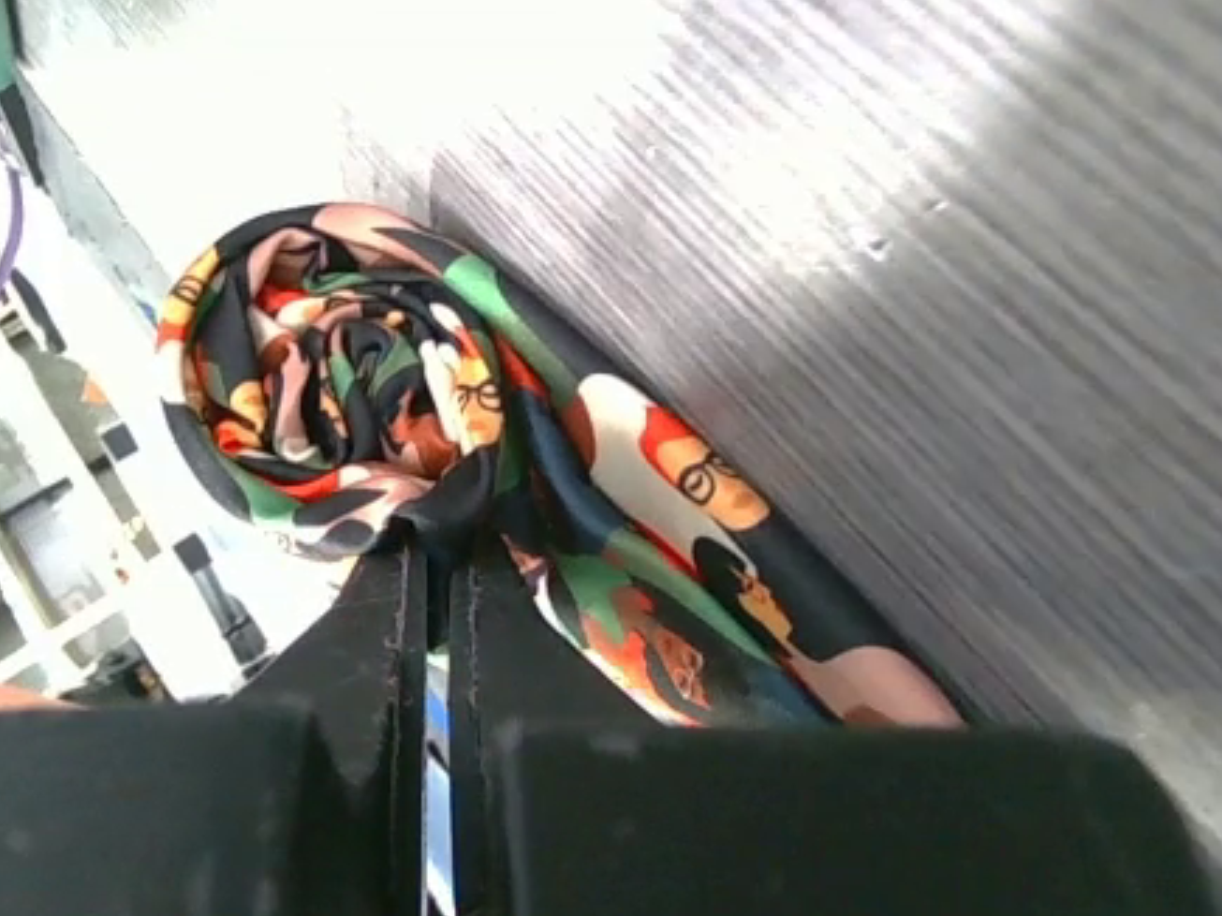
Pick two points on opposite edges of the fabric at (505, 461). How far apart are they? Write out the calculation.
Real size ~ 10.1 cm
Edges: (172, 290), (934, 683)
Size in the image = sqrt((934 - 172)**2 + (683 - 290)**2) = 857 px
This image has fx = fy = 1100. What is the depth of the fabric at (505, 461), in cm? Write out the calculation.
Depth = focal length * real size / size in the image = 1100 * 10.1 / 857 = 13.0 cm
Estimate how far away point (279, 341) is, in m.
0.144
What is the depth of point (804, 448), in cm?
10.1
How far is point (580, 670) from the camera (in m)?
0.093
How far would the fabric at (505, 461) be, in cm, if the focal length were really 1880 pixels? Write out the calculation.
Depth = focal length * real size / size in the image = 1880 * 10.1 / 857 = 22.2 cm
